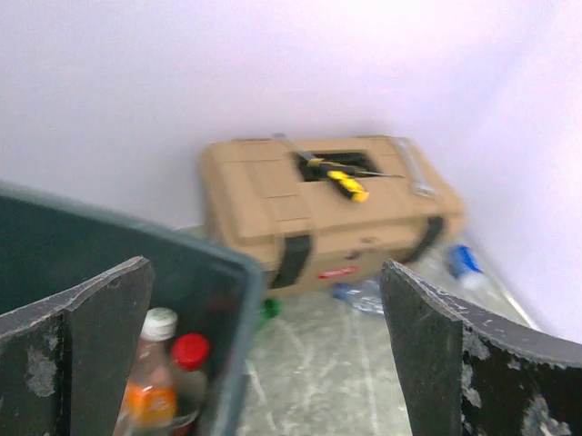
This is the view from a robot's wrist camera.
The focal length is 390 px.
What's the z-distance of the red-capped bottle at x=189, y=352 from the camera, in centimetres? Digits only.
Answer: 38.0
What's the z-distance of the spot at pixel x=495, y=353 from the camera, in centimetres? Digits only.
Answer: 7.1
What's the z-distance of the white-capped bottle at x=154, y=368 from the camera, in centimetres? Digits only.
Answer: 37.8
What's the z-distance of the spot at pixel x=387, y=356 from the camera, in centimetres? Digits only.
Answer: 69.9
